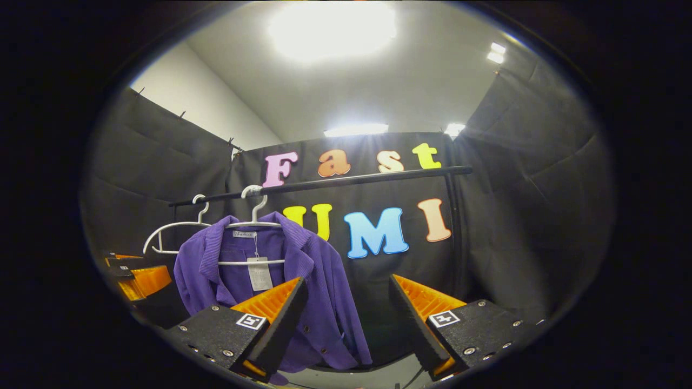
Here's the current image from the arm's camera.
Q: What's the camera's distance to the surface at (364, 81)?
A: 182.2cm
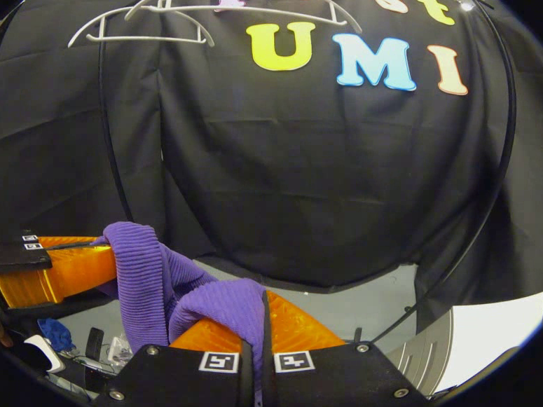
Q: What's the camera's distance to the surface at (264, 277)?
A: 130.9cm
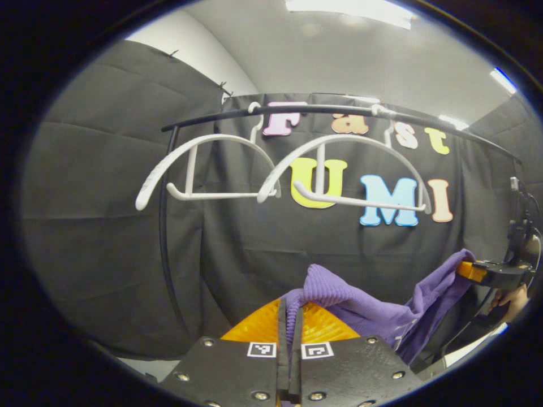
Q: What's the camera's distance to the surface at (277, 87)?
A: 237.0cm
